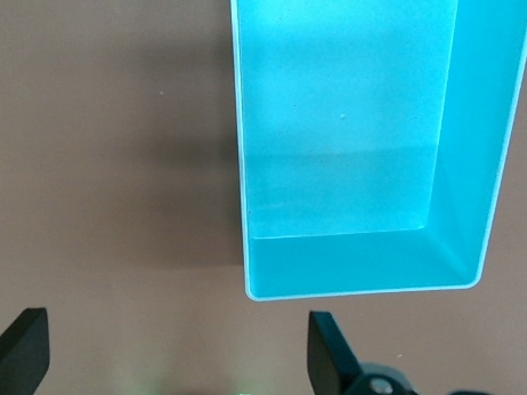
1. Is the turquoise bin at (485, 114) rightward of where the gripper currently is?
Yes.
2. Along the direction of approach, how far does the turquoise bin lie ahead of the tips? A rough figure will do. Tell me briefly.
Roughly 0.25 metres.
3. Please tell me how far I should go up or down in the gripper's own frame to center on the turquoise bin. A rough figure will do. Answer in a sentence.
Offset is 0.07 metres up.
